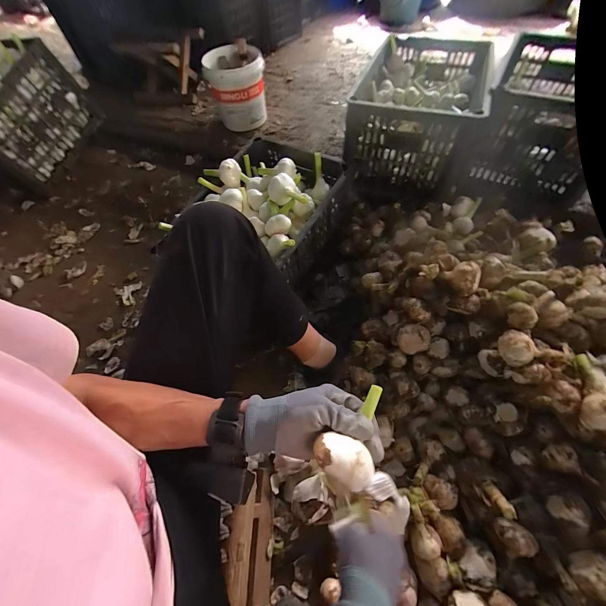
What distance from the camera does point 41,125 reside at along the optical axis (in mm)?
901

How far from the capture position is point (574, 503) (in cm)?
38.4

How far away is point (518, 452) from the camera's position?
17.41 inches

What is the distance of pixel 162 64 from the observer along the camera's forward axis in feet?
3.151

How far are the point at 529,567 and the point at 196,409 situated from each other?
563mm

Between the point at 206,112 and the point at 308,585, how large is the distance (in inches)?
56.13

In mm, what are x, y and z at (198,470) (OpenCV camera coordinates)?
(-109, 175, 278)

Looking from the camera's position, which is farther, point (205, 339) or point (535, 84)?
point (535, 84)

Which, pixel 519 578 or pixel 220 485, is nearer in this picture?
pixel 220 485

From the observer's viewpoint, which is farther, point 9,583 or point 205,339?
point 205,339

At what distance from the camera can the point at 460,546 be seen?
42.8cm

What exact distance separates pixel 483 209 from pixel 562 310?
439 millimetres

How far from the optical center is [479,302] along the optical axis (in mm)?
508

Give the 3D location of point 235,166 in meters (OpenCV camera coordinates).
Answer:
(-0.158, -0.322, 0.628)

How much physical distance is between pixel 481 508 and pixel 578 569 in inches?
4.51

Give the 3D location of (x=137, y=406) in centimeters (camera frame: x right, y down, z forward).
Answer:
(-17.0, 10.6, 27.3)

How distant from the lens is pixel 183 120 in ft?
3.333

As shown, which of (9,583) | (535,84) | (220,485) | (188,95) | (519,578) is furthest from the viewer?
(188,95)

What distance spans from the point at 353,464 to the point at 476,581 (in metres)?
0.382

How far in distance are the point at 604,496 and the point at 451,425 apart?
8.18 inches

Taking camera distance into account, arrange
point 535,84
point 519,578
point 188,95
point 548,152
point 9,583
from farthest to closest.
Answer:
point 188,95 → point 535,84 → point 548,152 → point 519,578 → point 9,583

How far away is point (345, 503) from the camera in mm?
456

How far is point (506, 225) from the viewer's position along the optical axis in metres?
0.650
